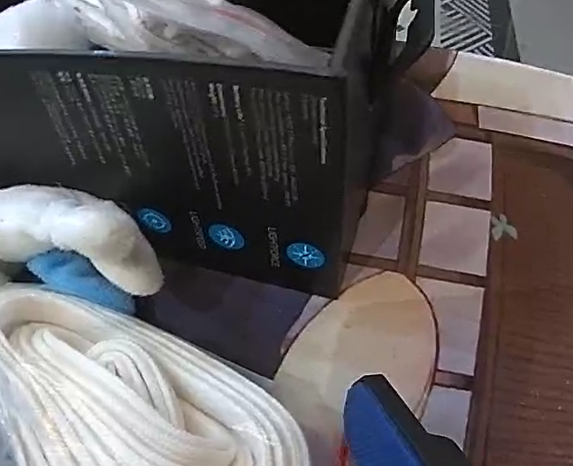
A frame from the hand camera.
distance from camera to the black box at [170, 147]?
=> Maybe 12.1 centimeters.
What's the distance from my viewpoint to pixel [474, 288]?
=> I'd say 15.1 centimeters.
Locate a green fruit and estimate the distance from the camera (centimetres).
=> There isn't a green fruit in this view.
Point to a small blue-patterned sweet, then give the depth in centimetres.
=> The camera can't see the small blue-patterned sweet from here.
